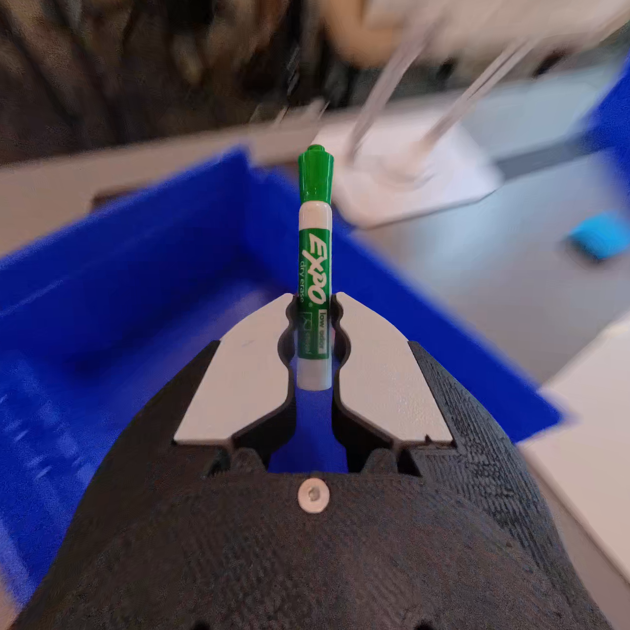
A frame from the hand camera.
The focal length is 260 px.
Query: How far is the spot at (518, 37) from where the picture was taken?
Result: ~208 mm
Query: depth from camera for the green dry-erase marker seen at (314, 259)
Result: ~131 mm
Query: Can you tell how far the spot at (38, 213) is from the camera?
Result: ~274 mm
